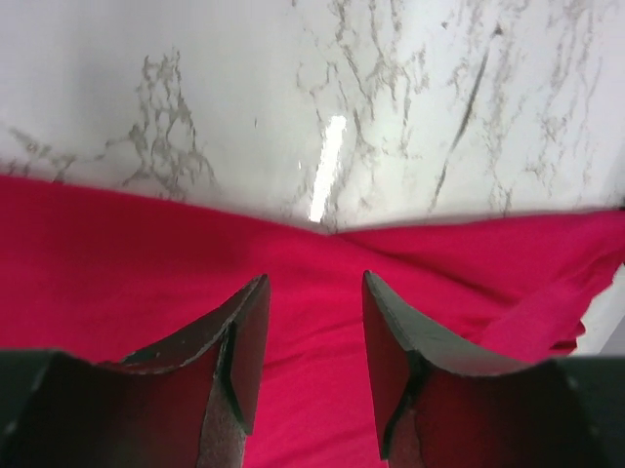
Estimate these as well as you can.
Can you tell how far the red cloth at (104, 270) is from the camera? [millimeters]
Answer: 140 millimetres
State whether the red cloth at (104, 270) appears left or right of the gripper.
Answer: left
